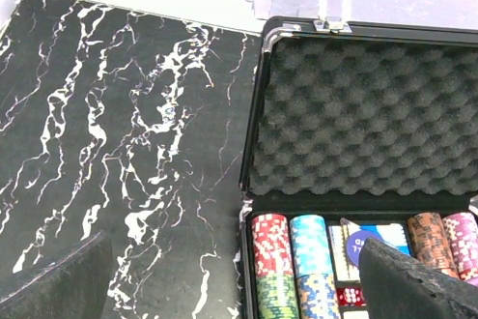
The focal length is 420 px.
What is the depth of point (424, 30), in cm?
34.3
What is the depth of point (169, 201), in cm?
49.9
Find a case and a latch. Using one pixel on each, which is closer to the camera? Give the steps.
Case: at (399, 110), depth ≈ 39.8 cm
Latch: at (327, 23), depth ≈ 31.9 cm
Comparison: 31.9 < 39.8
Answer: latch
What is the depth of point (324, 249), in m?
0.447
